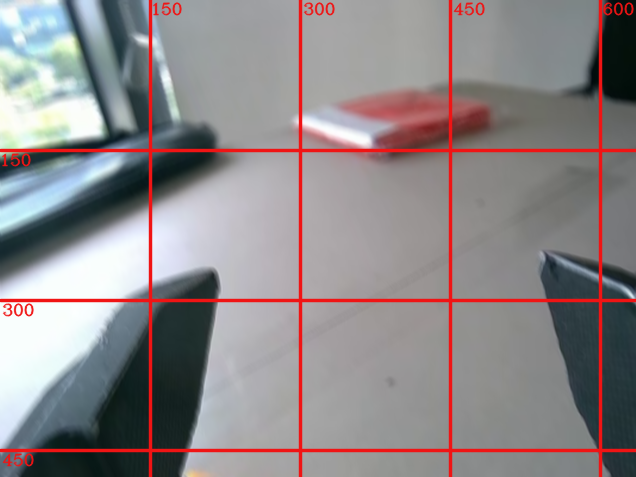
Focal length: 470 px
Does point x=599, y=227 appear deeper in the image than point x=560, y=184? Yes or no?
No.
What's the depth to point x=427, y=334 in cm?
26.9 cm.
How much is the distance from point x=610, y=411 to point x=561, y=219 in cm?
34.0 cm.
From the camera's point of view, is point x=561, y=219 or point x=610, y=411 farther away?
Point x=561, y=219.
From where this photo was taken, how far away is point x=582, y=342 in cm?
8.3 cm.
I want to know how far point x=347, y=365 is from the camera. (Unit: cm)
25.4 cm.
